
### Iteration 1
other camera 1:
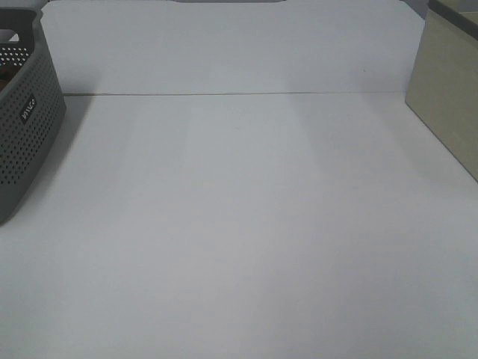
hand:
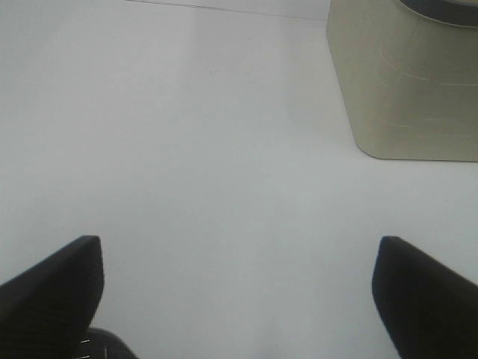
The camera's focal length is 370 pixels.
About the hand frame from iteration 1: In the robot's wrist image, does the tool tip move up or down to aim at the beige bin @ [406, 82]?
Up
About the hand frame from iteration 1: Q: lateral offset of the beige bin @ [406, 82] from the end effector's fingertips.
Right: 17 cm

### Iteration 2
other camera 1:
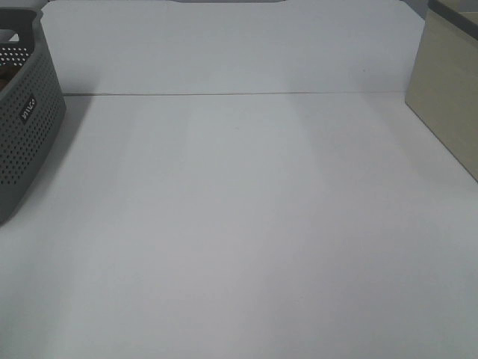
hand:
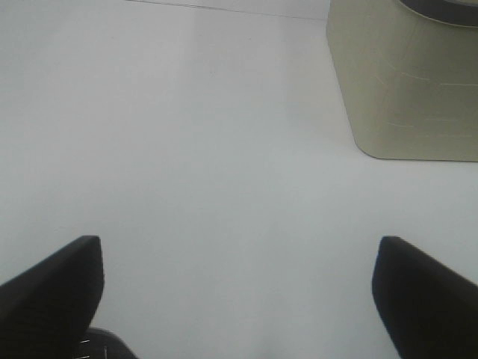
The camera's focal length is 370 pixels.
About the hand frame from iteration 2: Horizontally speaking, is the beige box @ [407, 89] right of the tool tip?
Yes
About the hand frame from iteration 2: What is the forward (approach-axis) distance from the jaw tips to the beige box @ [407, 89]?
28 cm
